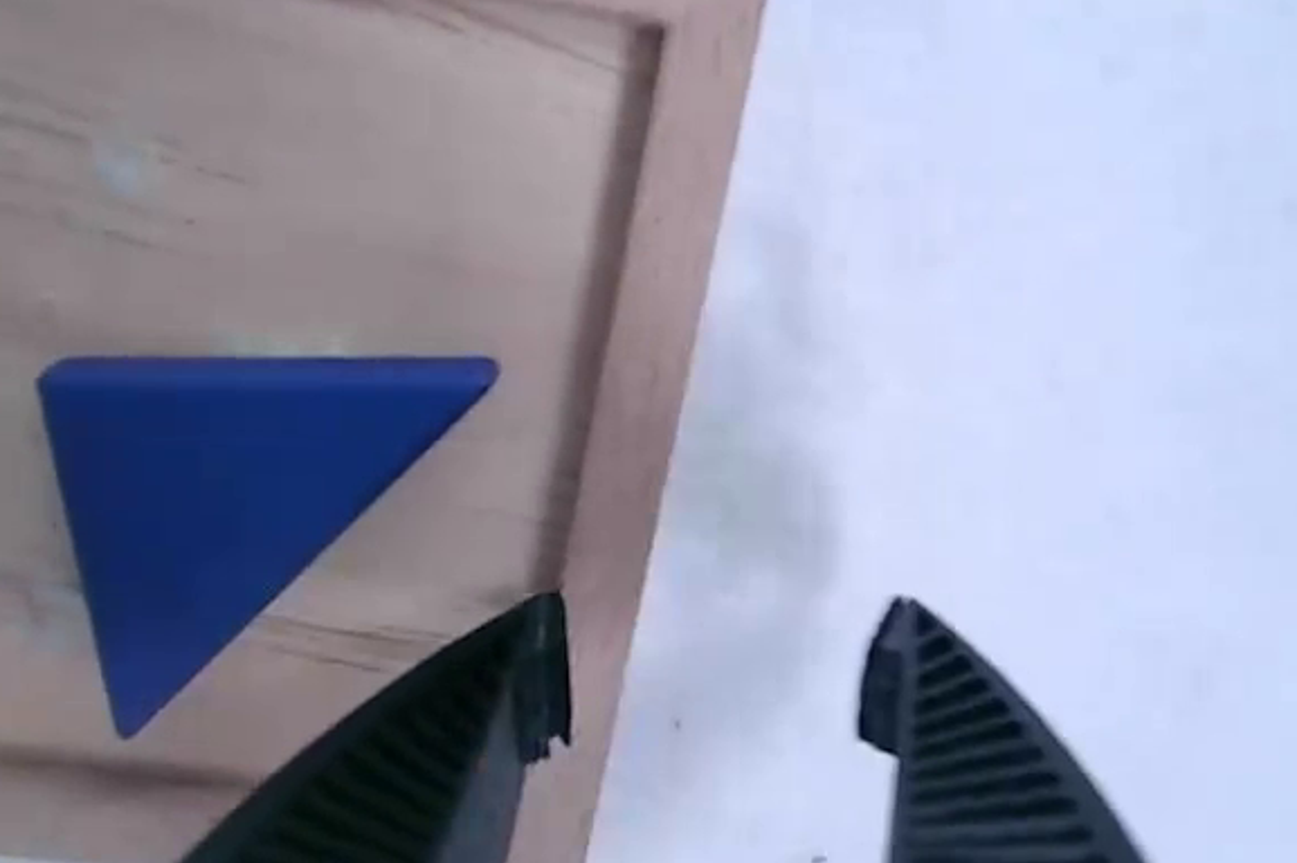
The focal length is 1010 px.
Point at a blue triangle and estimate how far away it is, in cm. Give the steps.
Location: (207, 473)
Edges: (121, 358), (314, 556)
Size in pixels = sqrt((314 - 121)^2 + (556 - 358)^2) = 277 px
True size ≈ 3.4 cm
Distance from the camera = focal length * true size / size in pixels = 1010 * 3.4 / 277 = 12.4 cm
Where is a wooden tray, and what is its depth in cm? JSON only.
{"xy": [153, 149], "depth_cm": 11.7}
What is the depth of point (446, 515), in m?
0.134
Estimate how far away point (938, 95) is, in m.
0.123
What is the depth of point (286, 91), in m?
0.117
